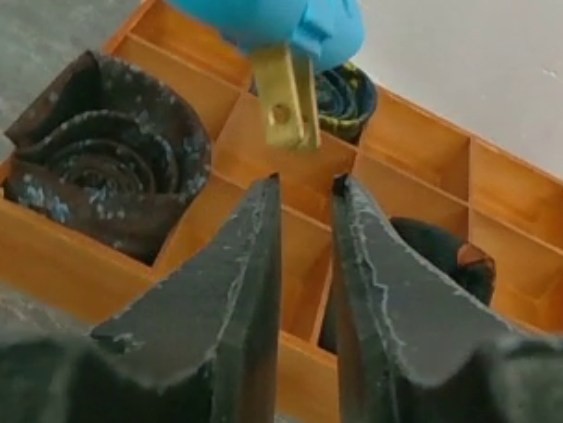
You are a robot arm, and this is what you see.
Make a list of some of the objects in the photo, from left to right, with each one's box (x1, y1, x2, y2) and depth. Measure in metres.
black coiled strap: [4, 52, 209, 263]; 0.428 m
black coiled strap: [315, 63, 378, 143]; 0.554 m

